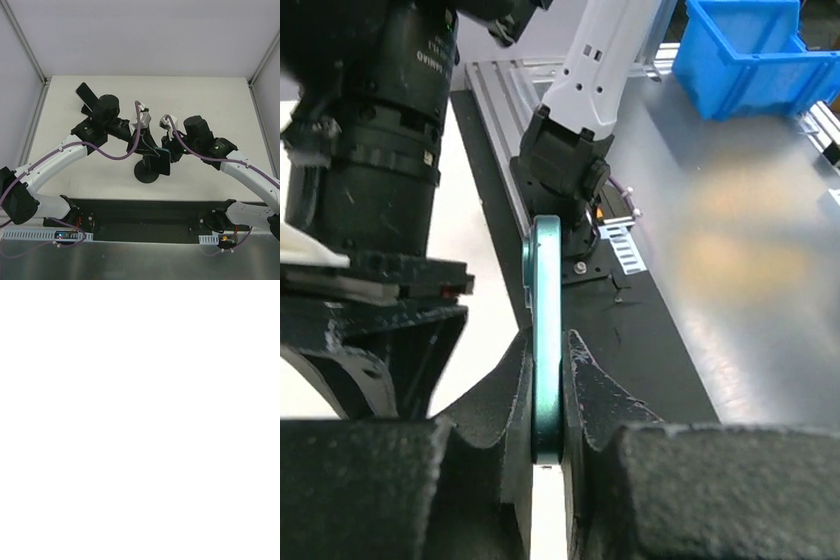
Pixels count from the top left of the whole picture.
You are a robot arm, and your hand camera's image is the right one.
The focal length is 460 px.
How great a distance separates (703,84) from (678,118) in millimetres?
62

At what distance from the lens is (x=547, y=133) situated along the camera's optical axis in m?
0.43

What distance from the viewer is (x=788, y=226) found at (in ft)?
2.05

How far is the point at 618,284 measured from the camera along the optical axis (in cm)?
51.8

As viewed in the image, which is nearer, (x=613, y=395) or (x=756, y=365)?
(x=613, y=395)

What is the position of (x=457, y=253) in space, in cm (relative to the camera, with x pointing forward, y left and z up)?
(51.0, 11.4, 2.9)

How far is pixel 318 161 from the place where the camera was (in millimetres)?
163

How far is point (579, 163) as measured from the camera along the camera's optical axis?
0.43 meters

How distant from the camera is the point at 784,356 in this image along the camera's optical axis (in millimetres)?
509

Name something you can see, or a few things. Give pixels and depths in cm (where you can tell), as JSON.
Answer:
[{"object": "phone", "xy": [548, 333], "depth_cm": 11.6}, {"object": "blue bin", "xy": [756, 52]}]

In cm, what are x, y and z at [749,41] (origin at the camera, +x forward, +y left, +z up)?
(77.0, -31.8, 40.0)

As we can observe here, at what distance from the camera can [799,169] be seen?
696 mm

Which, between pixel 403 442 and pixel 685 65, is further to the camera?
pixel 685 65

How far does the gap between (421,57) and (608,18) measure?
25.4 cm

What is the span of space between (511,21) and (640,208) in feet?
1.39

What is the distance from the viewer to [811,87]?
717 mm

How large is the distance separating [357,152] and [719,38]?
626 millimetres

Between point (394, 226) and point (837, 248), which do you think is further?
point (837, 248)
